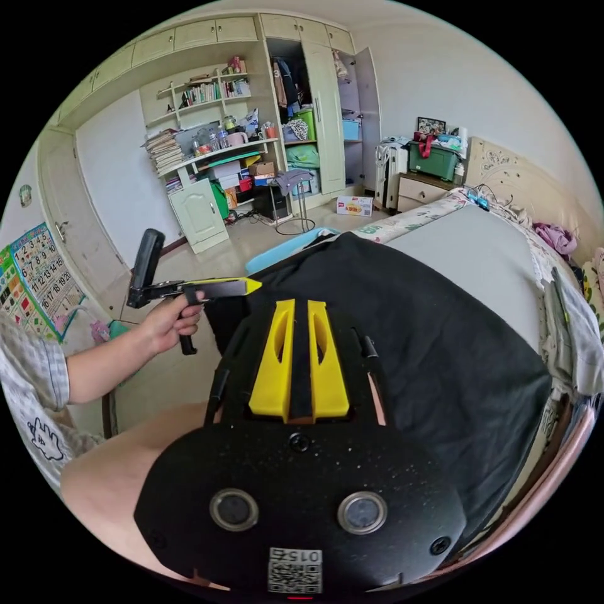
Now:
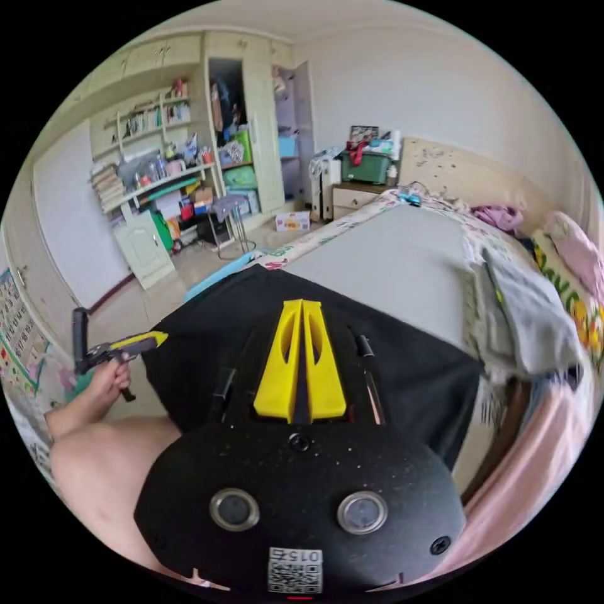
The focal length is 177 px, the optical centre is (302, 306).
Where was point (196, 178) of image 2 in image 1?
[258, 152]
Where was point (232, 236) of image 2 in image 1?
[290, 213]
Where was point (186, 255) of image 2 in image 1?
[241, 226]
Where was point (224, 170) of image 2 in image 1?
[287, 146]
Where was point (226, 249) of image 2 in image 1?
[284, 224]
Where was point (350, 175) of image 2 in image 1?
[418, 166]
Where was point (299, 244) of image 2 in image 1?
[385, 225]
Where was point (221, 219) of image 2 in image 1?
[284, 193]
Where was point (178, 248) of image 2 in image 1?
[233, 219]
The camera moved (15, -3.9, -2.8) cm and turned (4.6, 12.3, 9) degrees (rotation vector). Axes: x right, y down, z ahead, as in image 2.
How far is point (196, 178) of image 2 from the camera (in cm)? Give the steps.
Same point in image 1: (258, 152)
Lens distortion: too large to triangulate
Depth ≈ 158.7 cm
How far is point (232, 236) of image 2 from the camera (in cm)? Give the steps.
Same point in image 1: (290, 213)
Lens distortion: too large to triangulate
Depth ≈ 218.2 cm
